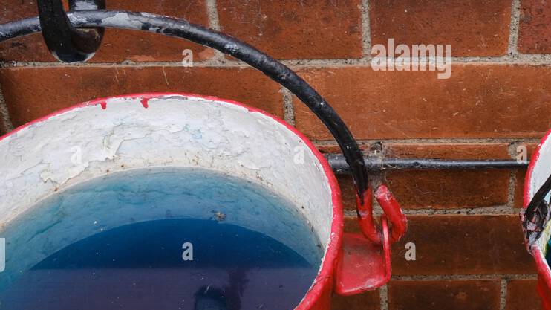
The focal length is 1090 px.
the red brick seen at (127, 81) or the red metal bracket in front: the red metal bracket
the metal pipe seen at (426, 165) camera range: 33 inches
longest extent of the red brick seen at (127, 81): 8 inches
